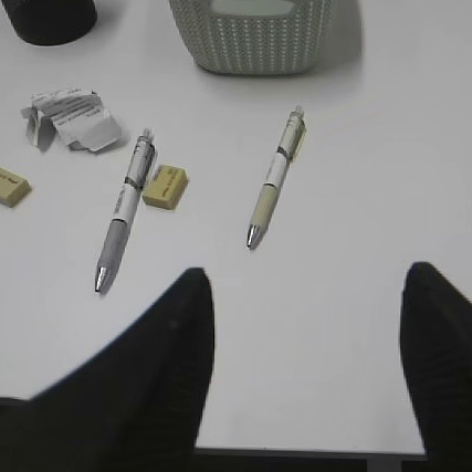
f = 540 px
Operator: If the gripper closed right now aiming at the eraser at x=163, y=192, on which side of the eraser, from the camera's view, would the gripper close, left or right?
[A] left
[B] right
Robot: B
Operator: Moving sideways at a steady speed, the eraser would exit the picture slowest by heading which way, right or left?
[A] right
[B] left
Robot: A
